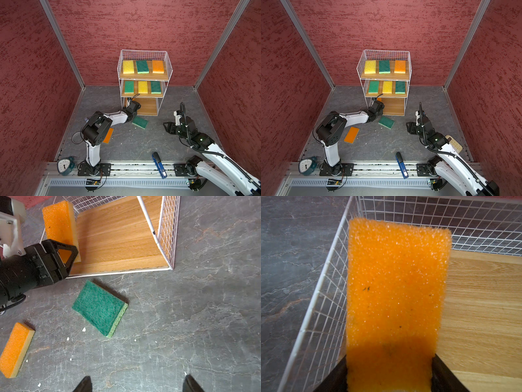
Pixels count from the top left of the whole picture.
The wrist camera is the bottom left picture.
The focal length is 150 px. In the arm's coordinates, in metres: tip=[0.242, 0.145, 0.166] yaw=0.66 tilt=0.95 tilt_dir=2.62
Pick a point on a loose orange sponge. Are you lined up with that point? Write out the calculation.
Loose orange sponge: pixel (15, 350)
Where the gripper would land, going straight down: (184, 373)
Error right in the image ≈ -0.408 m
Error up in the image ≈ 0.045 m
Image right, in the arm's axes = (cos(yaw), sin(yaw)) = (cos(0.66), sin(0.66)) = (0.790, 0.613)
Image up, in the arm's axes = (-sin(yaw), cos(yaw)) = (-0.613, 0.790)
Move = error right × image right + error up × image up = -0.408 × (0.790, 0.613) + 0.045 × (-0.613, 0.790) = (-0.350, -0.215) m
Target = tip + move = (0.242, 0.145) + (-0.350, -0.215) = (-0.108, -0.070) m
Length of the move = √((-0.350)² + (-0.215)²) = 0.411 m
Lined up (within 0.02 m)? 0.411 ≥ 0.02, so no
